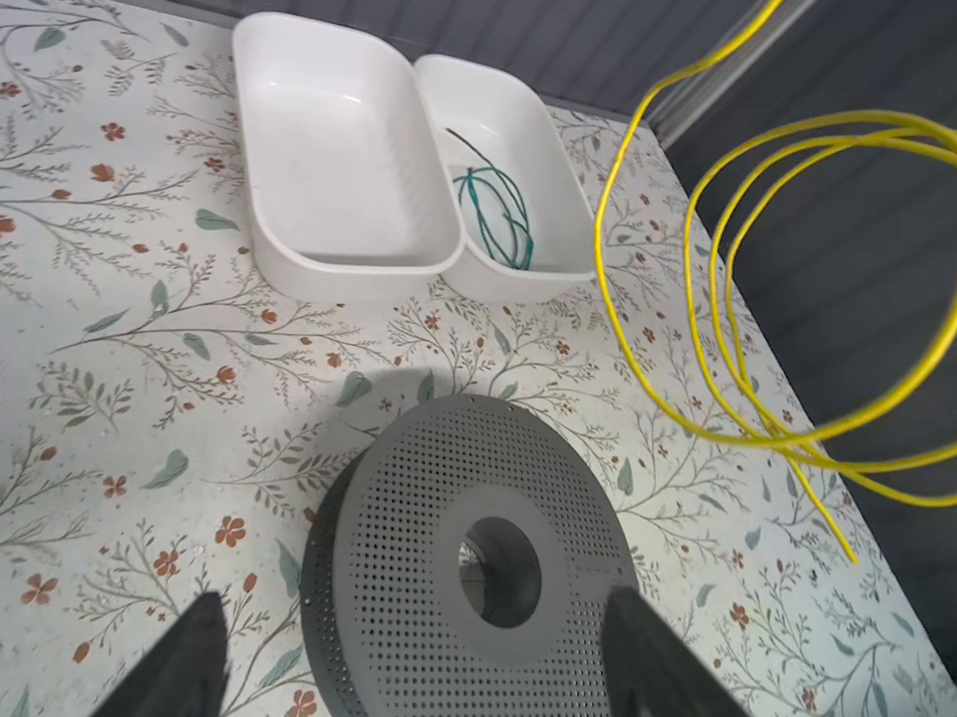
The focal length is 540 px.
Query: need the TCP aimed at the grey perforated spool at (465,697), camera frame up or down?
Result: down
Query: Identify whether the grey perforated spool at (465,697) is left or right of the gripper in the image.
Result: right
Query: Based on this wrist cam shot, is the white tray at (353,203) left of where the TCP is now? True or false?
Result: True.
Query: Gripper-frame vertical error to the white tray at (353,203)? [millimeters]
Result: down 46
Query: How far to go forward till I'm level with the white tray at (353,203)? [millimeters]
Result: 408
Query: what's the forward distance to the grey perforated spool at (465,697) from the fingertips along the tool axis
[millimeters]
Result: 97
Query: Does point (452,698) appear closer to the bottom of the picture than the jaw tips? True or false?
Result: True.
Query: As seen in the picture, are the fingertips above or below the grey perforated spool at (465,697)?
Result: Above.
